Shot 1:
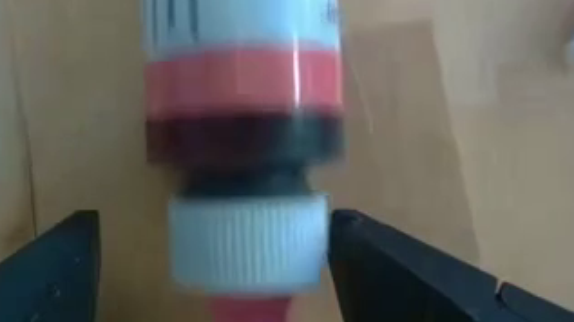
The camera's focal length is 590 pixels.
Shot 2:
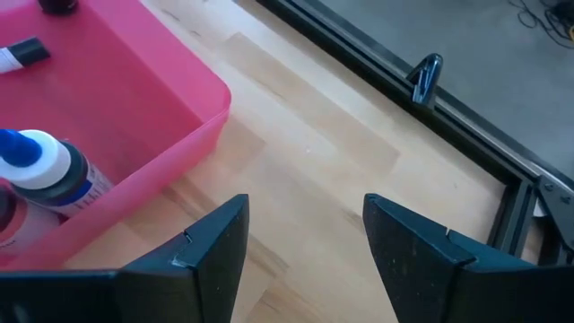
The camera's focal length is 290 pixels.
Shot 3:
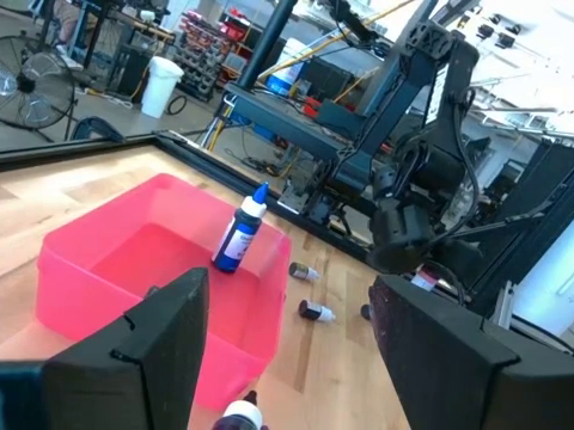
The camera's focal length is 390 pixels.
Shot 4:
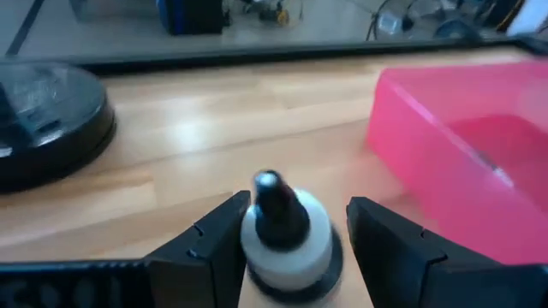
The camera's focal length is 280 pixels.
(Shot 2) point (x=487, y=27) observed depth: 1770 mm
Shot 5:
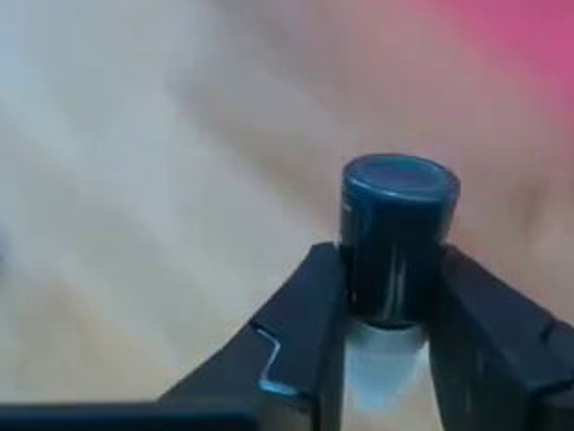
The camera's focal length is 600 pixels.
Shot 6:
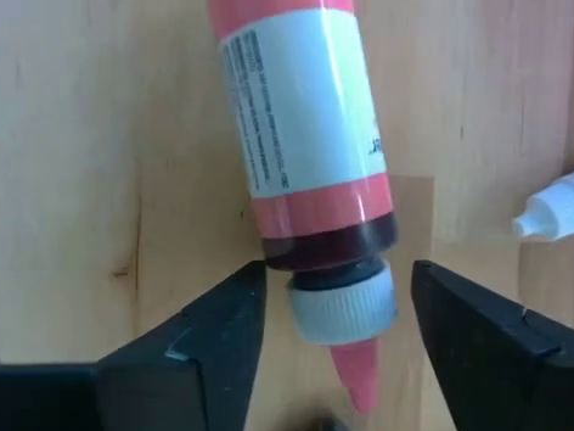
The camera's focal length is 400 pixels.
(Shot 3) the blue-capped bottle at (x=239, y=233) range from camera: 429 mm
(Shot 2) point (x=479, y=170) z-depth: 325 mm
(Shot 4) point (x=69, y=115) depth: 196 mm
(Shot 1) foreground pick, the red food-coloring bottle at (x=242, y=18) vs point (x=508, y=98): the red food-coloring bottle at (x=242, y=18)
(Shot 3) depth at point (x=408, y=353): 87 mm
